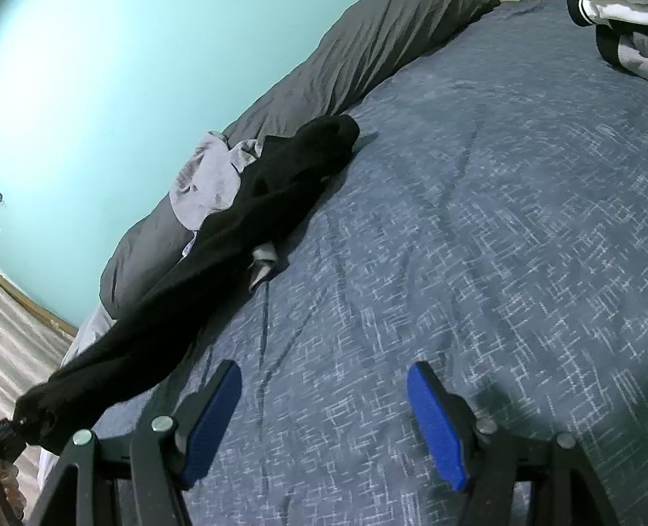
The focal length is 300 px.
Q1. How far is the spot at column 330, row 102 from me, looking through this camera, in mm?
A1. 668 millimetres

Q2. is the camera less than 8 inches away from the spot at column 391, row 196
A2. No

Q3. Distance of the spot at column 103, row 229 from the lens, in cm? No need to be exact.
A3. 117 centimetres

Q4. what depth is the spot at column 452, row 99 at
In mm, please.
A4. 367 millimetres

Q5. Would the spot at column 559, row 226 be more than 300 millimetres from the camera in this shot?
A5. No

